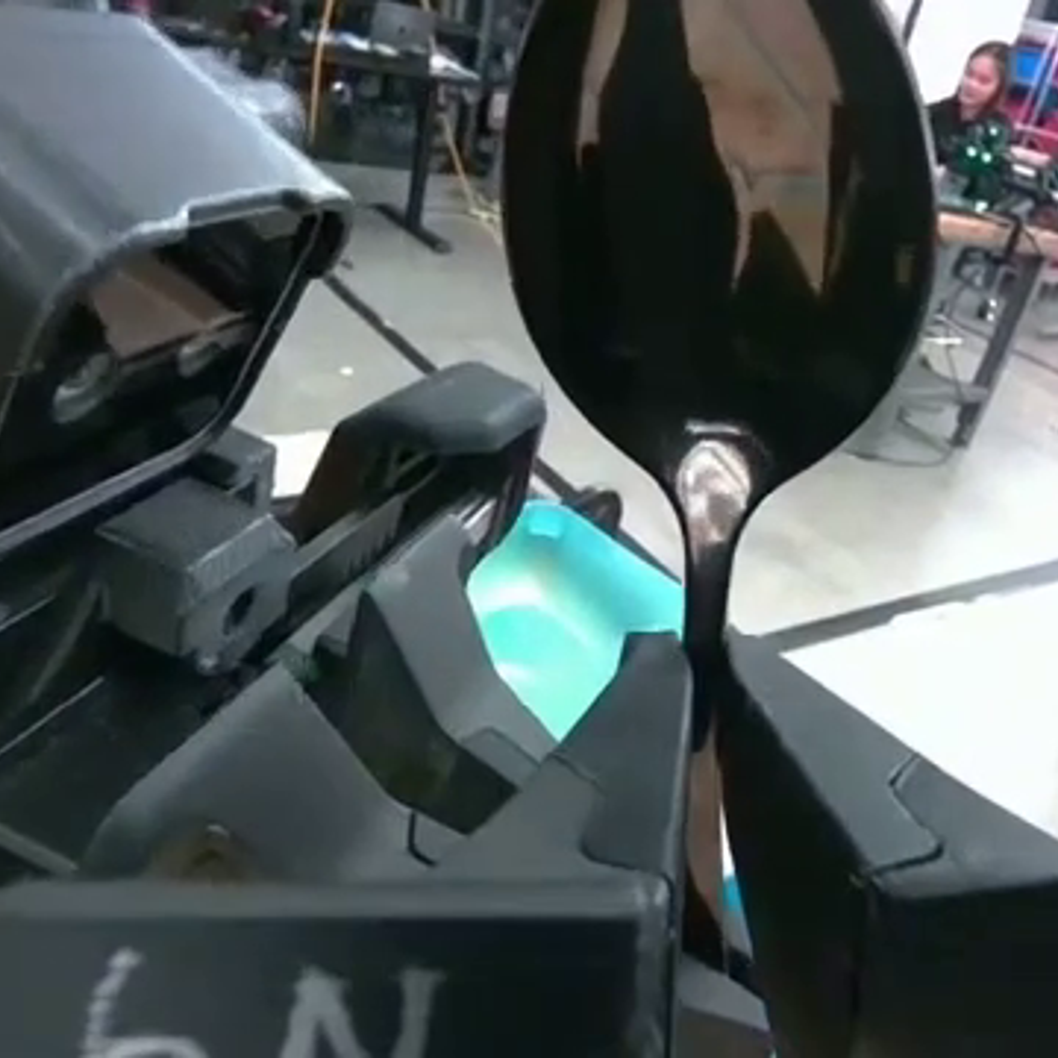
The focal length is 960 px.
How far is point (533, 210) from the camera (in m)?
0.099
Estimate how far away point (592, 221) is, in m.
0.098
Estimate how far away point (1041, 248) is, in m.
3.239
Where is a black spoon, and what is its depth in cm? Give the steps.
Location: (706, 204)
Endpoints: (533, 342), (915, 342)
Size in pixels = 915 - 533 = 382 px
Real size: about 4.0 cm
Distance = focal length * real size / size in pixels = 960 * 4.0 / 382 = 10.1 cm
